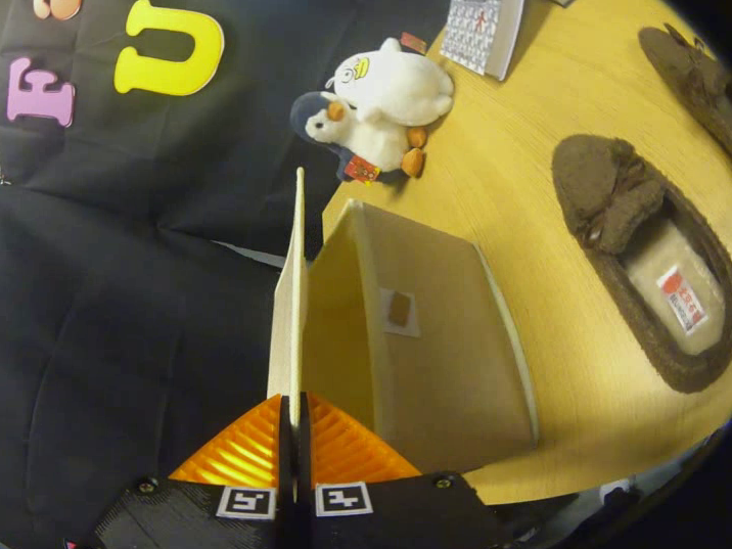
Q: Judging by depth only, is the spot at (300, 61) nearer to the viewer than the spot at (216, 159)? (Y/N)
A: Y
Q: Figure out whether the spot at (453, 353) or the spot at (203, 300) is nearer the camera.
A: the spot at (453, 353)
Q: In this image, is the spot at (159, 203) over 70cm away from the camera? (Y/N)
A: Y
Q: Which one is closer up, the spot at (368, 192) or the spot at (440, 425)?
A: the spot at (440, 425)
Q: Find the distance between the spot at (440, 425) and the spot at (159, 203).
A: 108.6cm
